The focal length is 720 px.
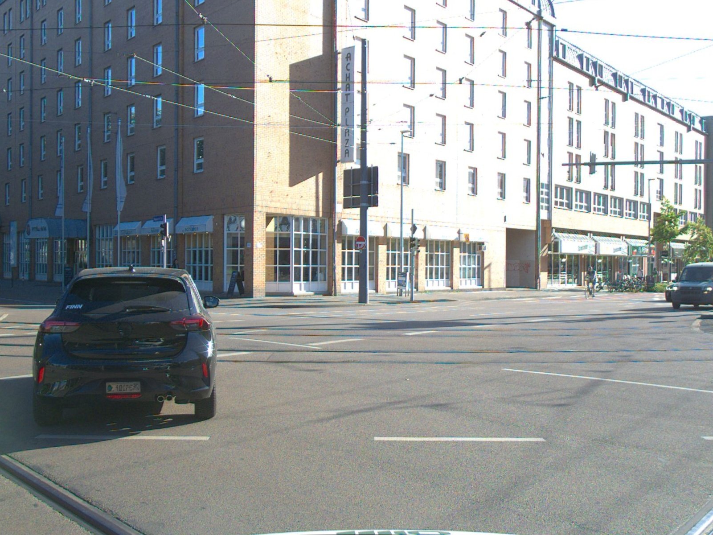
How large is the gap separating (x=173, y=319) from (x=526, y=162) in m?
50.6

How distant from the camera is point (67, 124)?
5068cm

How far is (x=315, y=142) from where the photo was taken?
36722 mm

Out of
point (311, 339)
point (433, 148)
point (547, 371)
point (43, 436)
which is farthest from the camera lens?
point (433, 148)

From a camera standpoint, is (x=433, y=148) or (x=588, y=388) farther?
(x=433, y=148)

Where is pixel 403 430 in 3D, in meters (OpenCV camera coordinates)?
(0.44, 1.44, 6.67)

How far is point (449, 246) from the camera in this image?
46.5 m

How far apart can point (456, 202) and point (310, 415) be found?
40222mm

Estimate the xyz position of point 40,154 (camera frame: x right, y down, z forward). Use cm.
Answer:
(-2406, -822, 5466)

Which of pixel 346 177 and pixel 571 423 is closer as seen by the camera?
pixel 571 423

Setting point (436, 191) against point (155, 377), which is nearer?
point (155, 377)

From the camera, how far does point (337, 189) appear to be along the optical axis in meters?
37.8

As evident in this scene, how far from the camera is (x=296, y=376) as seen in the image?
10053 mm

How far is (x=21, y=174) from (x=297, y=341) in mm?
51355

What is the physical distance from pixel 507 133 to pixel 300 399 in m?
46.3

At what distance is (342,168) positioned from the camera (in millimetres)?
38144

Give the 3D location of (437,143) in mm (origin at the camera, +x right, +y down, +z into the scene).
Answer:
(5098, -7413, 45133)

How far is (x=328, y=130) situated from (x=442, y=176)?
35.5 feet

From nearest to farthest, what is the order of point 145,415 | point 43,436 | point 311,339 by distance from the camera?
point 43,436
point 145,415
point 311,339

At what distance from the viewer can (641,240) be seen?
7177 centimetres

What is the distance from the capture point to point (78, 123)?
49.0 metres

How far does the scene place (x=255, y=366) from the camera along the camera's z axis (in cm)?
1099

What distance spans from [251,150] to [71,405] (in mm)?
28495
